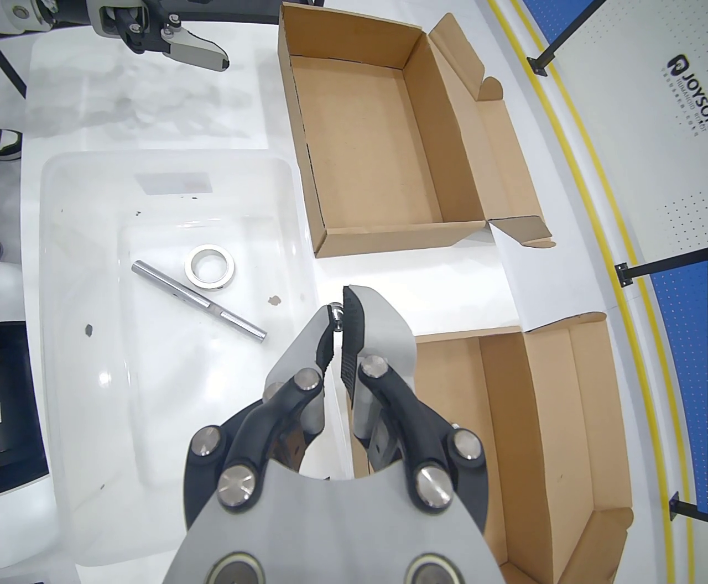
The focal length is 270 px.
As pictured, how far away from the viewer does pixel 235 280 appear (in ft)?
0.977

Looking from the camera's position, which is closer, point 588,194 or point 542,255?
point 542,255

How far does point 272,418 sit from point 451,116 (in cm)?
43.2

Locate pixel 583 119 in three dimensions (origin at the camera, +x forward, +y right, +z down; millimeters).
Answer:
(1550, 1526, -1088)

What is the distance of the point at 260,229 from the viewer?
12.46 inches

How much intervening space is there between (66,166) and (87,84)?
0.216 metres

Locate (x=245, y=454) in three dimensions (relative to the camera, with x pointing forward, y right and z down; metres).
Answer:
(0.062, -0.024, 0.040)

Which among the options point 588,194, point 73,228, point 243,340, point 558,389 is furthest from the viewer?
point 588,194

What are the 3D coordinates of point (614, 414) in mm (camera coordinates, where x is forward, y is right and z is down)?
(391, 431, 201)

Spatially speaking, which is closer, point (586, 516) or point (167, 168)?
point (167, 168)

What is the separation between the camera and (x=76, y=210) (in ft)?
0.699

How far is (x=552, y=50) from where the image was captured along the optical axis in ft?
4.557

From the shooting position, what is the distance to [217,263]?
29.4cm

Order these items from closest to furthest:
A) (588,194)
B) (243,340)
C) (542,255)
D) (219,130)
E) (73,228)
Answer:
1. (73,228)
2. (243,340)
3. (219,130)
4. (542,255)
5. (588,194)

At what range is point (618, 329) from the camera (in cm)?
146.8

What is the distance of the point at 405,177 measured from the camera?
39.5 cm

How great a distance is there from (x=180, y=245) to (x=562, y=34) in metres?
2.202

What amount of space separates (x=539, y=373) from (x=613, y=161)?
202.3 centimetres

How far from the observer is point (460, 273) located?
0.391 metres

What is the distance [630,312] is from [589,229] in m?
0.566

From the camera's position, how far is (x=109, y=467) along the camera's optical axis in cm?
23.3

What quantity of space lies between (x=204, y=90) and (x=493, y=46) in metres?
1.982
